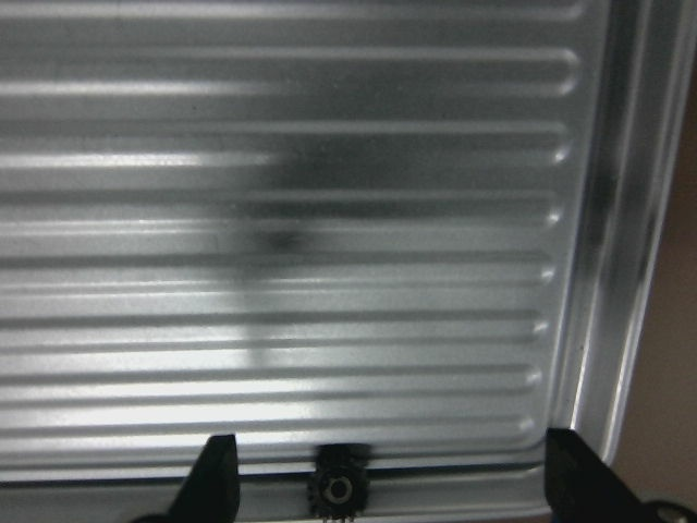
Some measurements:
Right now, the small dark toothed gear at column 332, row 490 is 3 cm from the gripper tips.
